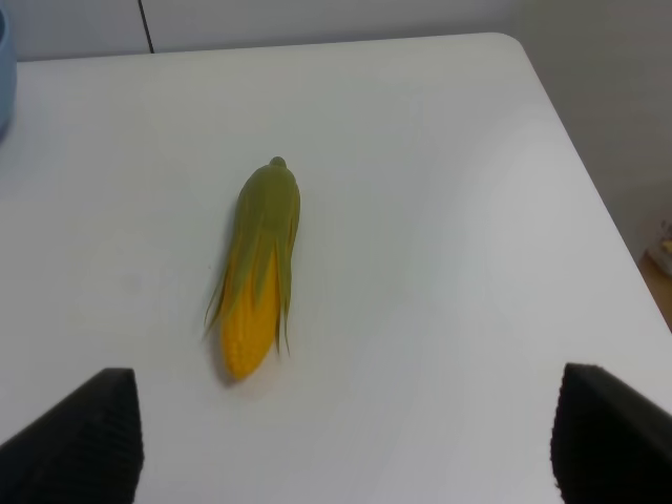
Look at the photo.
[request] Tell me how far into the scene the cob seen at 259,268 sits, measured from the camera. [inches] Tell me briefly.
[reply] 17.0 in or so.
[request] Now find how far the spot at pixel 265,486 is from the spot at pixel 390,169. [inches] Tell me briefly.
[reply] Approximately 11.3 in.
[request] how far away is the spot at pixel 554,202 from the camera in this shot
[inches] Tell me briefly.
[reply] 20.5 in or so.
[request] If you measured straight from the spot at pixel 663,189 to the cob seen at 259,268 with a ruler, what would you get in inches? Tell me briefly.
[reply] ~31.2 in
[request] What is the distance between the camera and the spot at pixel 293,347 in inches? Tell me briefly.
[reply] About 17.3 in.
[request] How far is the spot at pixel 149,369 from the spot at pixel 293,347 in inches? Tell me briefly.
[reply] Approximately 3.8 in.
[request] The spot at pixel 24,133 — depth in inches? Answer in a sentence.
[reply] The spot at pixel 24,133 sits about 22.9 in away.
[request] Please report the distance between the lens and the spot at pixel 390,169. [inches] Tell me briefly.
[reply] 21.7 in from the camera.
